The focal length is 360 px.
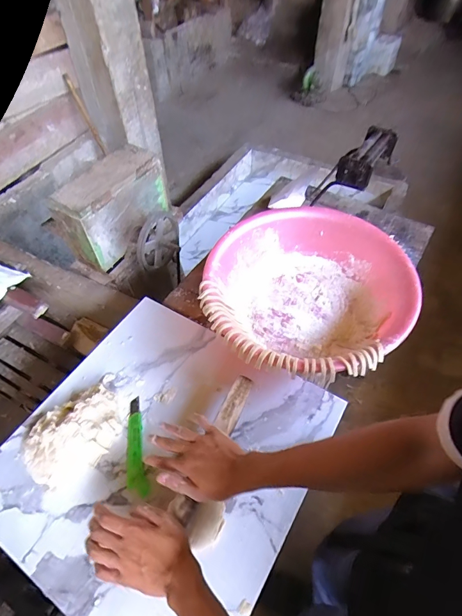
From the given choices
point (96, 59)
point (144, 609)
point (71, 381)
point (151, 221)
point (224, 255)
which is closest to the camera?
point (144, 609)

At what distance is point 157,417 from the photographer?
2.181 feet

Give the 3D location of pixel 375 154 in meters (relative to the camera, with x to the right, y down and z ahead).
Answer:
(0.311, -0.331, 0.766)

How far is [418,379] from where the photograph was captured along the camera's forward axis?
5.016 feet

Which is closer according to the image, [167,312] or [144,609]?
[144,609]

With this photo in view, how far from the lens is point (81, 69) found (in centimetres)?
167.0

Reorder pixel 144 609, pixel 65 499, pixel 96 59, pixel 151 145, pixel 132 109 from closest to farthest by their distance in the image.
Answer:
pixel 144 609 < pixel 65 499 < pixel 96 59 < pixel 132 109 < pixel 151 145

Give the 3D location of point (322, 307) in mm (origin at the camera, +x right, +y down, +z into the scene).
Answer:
(208, -2, 809)

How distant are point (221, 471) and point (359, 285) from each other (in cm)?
52.4

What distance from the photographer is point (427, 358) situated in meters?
1.592

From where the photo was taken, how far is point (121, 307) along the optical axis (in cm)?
116.3

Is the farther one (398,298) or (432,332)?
(432,332)

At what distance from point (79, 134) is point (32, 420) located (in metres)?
1.679

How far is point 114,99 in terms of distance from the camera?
5.677ft

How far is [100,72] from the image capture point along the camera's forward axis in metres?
1.647

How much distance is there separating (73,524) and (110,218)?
0.801 metres

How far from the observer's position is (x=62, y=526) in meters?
0.566

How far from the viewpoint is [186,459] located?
0.535 m

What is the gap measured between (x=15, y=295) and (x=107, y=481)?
705 mm

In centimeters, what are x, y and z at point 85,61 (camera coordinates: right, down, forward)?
(-67.1, -113.7, 164.2)

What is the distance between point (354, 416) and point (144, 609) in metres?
1.214

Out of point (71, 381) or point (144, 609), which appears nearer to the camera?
point (144, 609)

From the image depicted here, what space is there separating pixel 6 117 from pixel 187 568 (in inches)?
70.65
